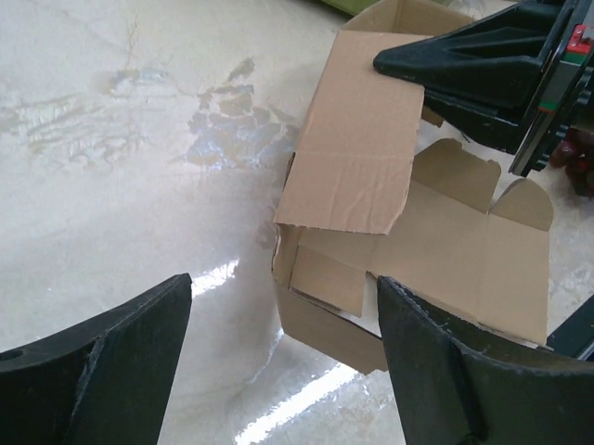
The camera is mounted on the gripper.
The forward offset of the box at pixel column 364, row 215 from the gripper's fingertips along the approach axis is 2.5 cm.
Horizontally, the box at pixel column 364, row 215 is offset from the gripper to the right.
